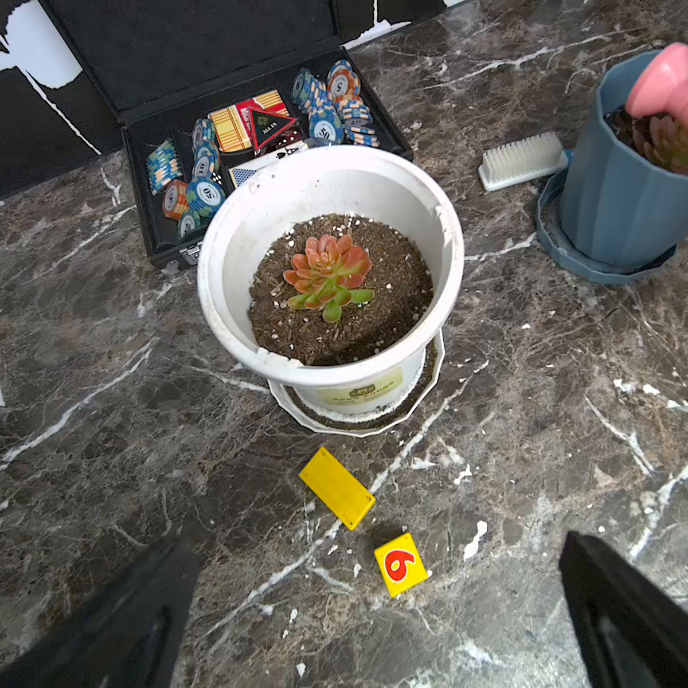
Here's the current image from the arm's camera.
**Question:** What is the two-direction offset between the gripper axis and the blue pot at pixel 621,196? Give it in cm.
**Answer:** Right 18.9 centimeters; up 4.3 centimeters.

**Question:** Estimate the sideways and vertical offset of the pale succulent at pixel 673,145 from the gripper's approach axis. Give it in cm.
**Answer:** Right 23.4 centimeters; up 7.5 centimeters.

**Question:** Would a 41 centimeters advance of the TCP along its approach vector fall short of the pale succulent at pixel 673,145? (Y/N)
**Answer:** N.

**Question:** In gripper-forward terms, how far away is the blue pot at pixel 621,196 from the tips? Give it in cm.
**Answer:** 24.6 centimeters.

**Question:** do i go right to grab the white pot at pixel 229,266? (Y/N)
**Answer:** N.

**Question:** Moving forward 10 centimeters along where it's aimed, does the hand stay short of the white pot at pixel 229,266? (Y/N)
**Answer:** Y.

